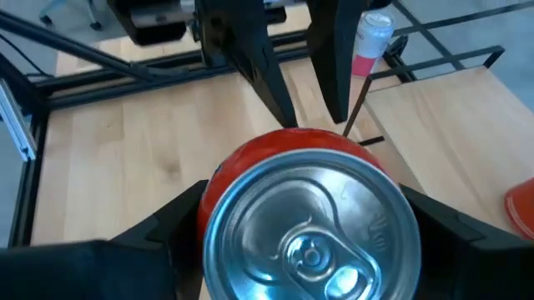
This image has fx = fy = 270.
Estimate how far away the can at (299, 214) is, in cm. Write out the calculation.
Real span ≈ 5.8 cm
Edge pixels: (198, 215), (412, 213)
Span in the image = √((412 - 198)² + (215 - 213)²) = 214 px
Distance = focal length · real span / span in the image = 270 · 5.8 / 214 = 7.3 cm
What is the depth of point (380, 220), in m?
0.070
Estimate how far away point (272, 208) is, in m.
0.071
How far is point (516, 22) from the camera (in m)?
2.146
